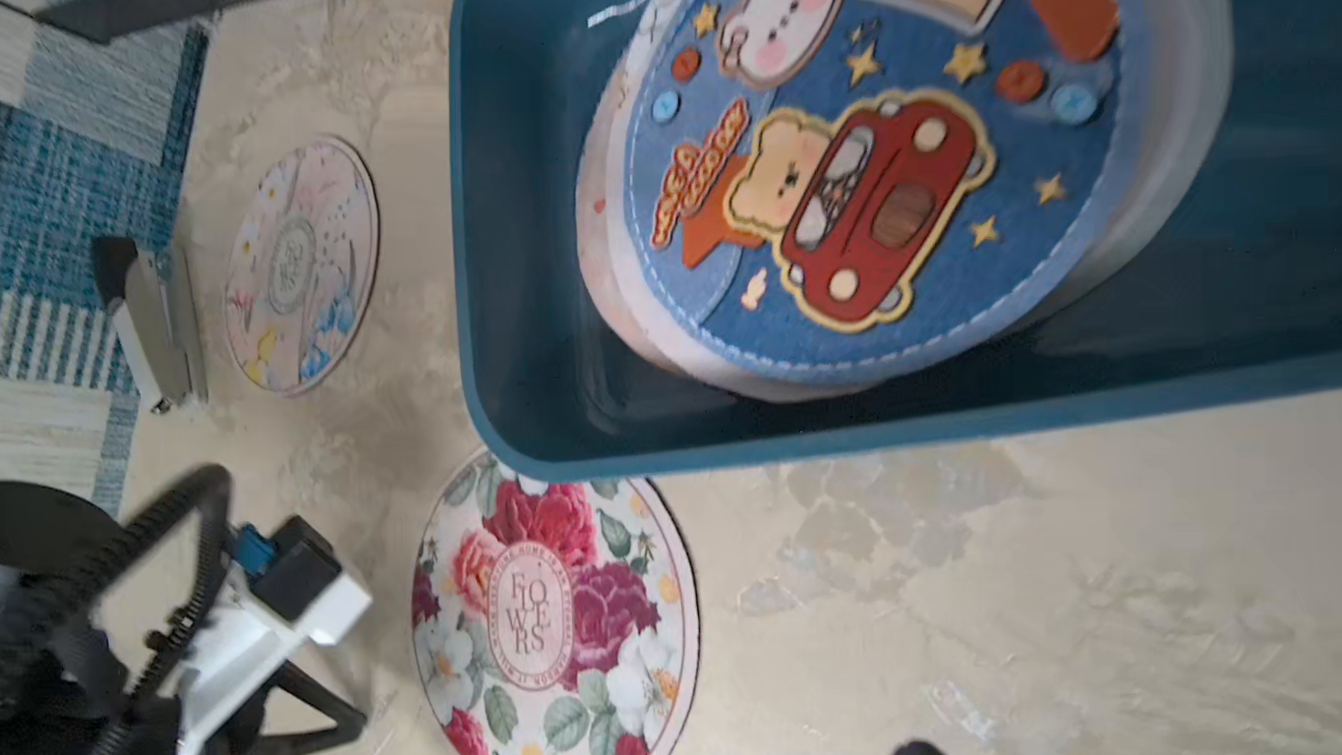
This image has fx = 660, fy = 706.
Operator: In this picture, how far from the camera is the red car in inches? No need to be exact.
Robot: The red car sits about 9 inches away.
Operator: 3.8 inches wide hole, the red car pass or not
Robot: Yes.
